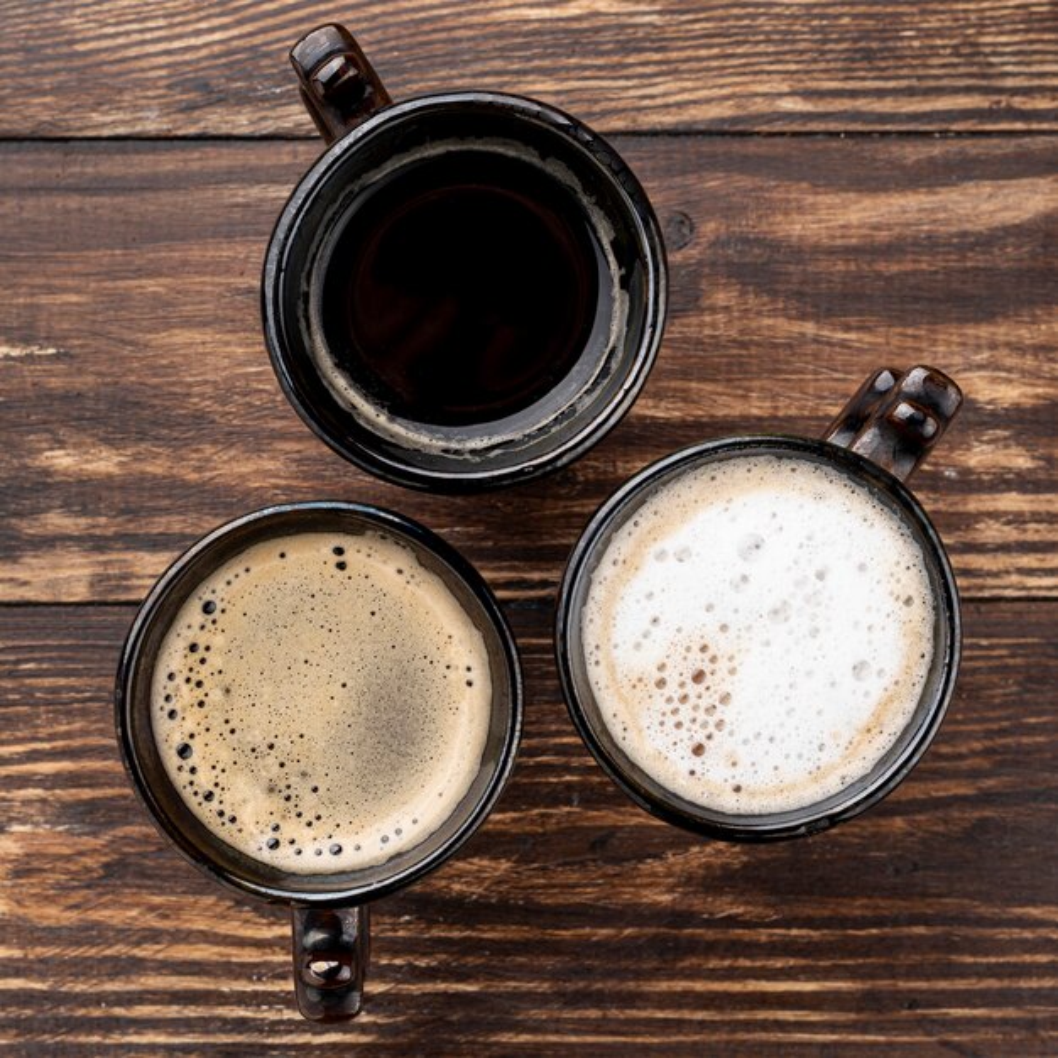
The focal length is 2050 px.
Would you mind estimating how wide the mug with white foam seen at (x=769, y=621) is? I need it in inches. -> 3.5 inches.
How wide is the mug rim seen at (x=137, y=659), for grasping purposes? I need it in inches. -> 3.5 inches.
What's the z-distance of the mug rim seen at (x=137, y=659) from the camera? I need it in inches. -> 17.6 inches.
width check, the dark ceramic mug seen at (x=313, y=893) vs 1 inch: is it wider -> Yes.
So how far is the mug rim seen at (x=137, y=659) from the mug with white foam seen at (x=769, y=621)? I need it in inches. -> 5.5 inches.
